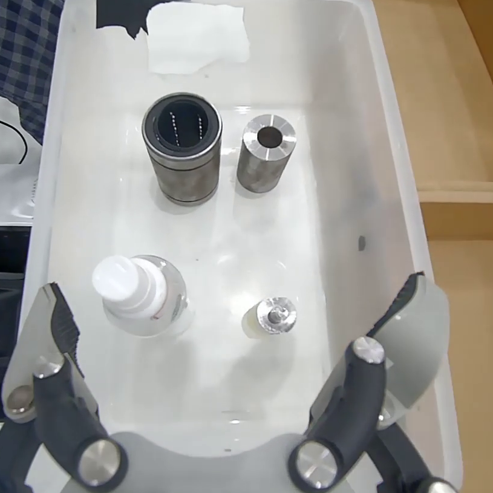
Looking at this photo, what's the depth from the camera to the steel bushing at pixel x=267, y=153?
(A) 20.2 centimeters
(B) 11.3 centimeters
A
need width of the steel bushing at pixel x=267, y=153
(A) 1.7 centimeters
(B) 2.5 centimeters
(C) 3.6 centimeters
C
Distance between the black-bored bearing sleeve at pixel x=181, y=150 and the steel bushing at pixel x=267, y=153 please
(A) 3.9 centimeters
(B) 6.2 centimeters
B
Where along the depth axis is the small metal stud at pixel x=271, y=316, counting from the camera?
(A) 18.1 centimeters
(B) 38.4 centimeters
A
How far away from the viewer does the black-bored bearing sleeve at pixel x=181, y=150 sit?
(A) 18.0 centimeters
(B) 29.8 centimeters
A
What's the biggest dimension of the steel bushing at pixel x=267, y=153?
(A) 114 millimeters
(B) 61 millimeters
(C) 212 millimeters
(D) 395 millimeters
B
